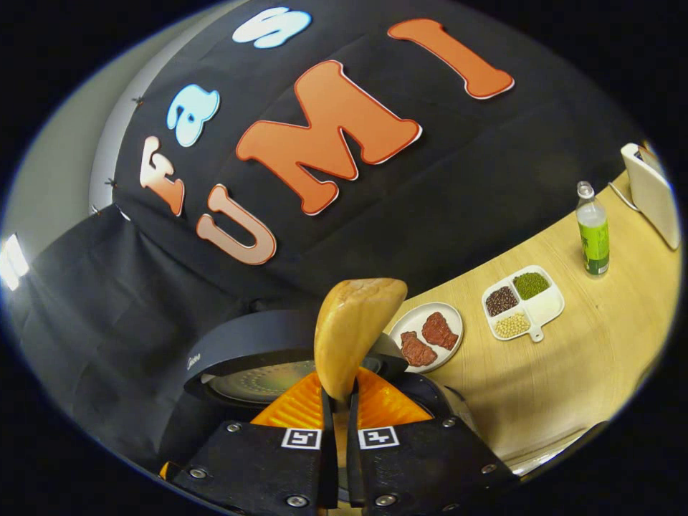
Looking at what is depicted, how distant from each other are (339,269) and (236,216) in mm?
389

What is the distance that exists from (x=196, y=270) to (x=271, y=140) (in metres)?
0.84

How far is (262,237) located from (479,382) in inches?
28.79

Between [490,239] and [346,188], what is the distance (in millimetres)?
405

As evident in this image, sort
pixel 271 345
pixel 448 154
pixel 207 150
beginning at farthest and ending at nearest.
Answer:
1. pixel 207 150
2. pixel 448 154
3. pixel 271 345

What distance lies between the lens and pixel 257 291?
982 millimetres

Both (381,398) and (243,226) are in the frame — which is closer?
(381,398)

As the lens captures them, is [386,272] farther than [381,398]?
Yes

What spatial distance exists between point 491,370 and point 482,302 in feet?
0.61

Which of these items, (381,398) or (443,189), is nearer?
(381,398)

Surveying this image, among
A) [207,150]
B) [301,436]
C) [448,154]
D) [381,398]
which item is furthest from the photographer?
[207,150]

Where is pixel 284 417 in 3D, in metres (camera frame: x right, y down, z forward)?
(-0.025, 0.080, 0.075)

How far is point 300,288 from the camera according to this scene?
85.0 centimetres

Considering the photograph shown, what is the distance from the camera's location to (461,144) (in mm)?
394

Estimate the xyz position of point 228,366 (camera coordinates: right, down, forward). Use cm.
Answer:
(-7.9, 8.5, 12.7)

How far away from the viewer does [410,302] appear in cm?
66.9

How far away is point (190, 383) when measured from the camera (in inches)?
5.29

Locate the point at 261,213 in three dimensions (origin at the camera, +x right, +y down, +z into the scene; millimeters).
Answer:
(-243, -149, 635)

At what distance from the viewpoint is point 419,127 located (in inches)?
15.54

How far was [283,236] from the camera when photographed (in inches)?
26.47

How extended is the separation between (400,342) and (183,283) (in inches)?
41.24

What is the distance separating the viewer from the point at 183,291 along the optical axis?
3.006ft

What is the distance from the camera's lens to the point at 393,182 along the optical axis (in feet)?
1.62
